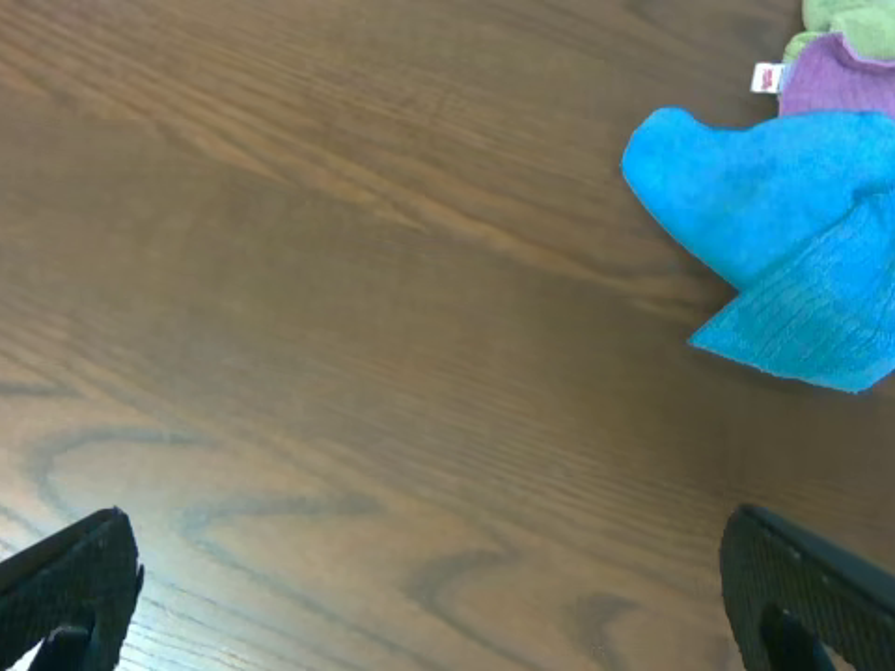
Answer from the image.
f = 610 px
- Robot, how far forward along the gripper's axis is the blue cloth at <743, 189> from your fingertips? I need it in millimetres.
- about 334 millimetres
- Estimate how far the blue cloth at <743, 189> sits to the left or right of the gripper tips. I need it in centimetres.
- right by 21.3 centimetres
